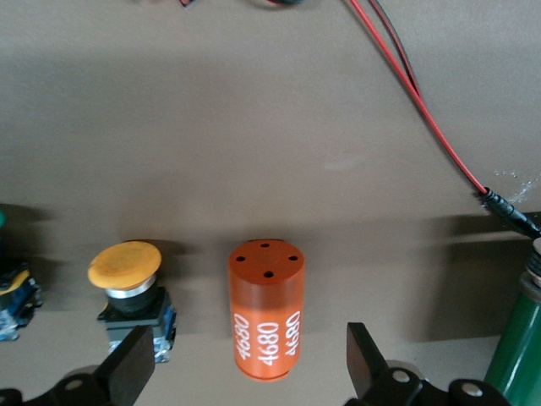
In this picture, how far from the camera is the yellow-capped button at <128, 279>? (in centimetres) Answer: 17.8 centimetres
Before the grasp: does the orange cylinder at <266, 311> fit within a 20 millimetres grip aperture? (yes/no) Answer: no
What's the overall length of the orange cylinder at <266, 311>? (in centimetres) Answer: 8.5 centimetres
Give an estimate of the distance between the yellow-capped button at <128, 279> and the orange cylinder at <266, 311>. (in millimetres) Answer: 77 millimetres
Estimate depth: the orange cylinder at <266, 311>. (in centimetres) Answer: 17.5 centimetres
